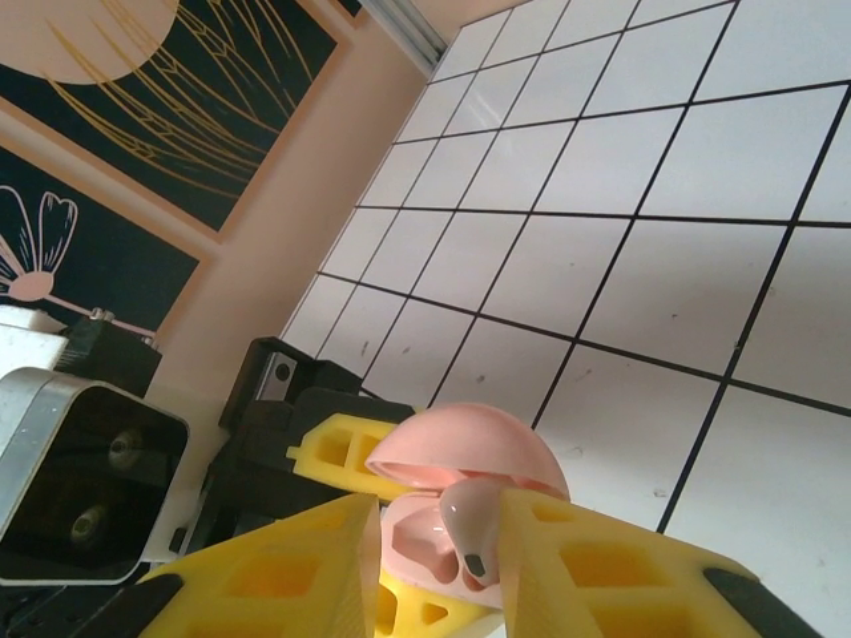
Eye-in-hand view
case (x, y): (464, 445)
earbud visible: YES
